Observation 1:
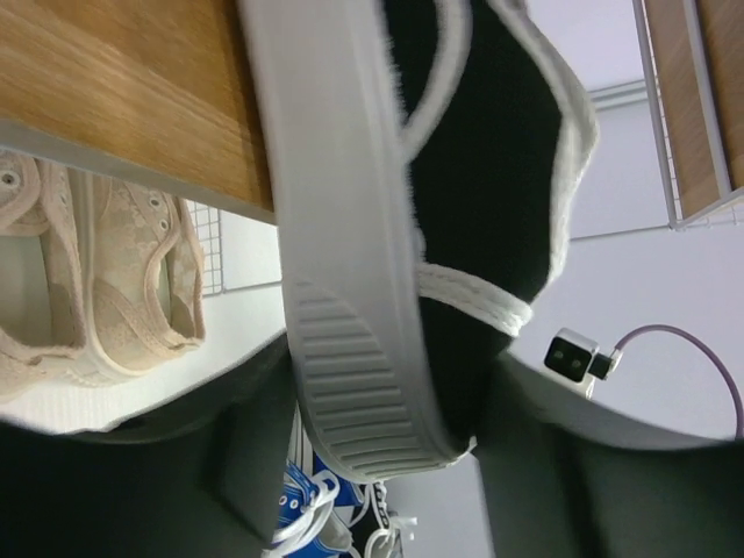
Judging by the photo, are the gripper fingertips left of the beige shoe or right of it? right
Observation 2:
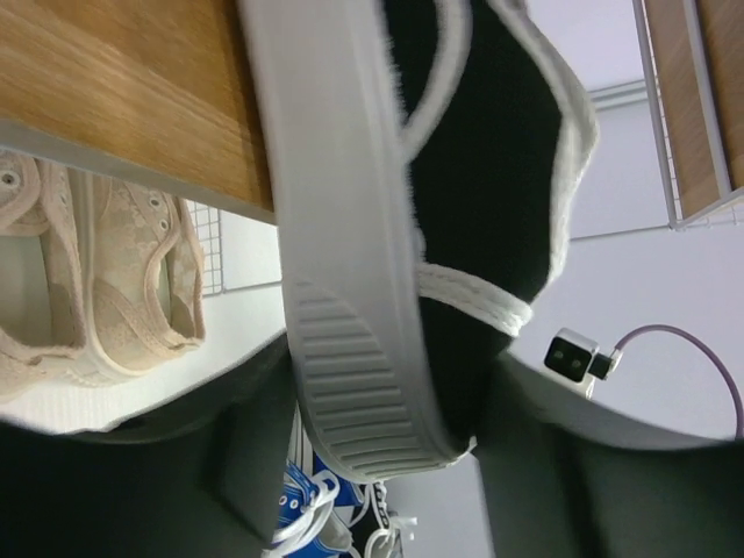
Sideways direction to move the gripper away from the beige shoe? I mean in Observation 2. right
